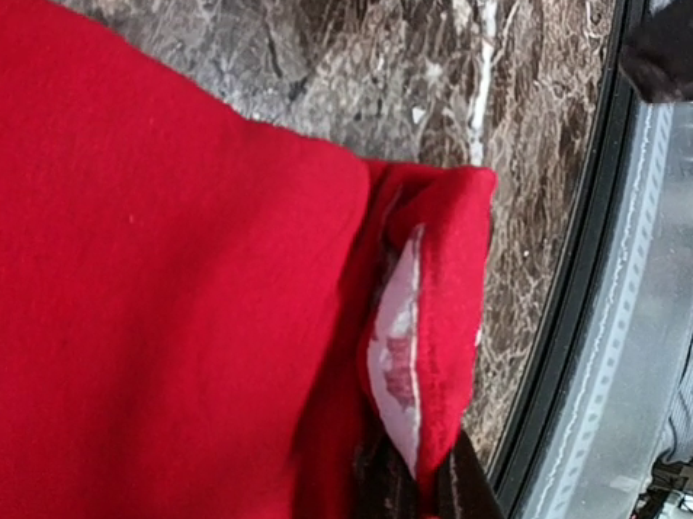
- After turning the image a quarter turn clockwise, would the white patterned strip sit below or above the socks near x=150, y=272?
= below
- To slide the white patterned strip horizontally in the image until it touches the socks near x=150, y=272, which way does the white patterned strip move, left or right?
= left
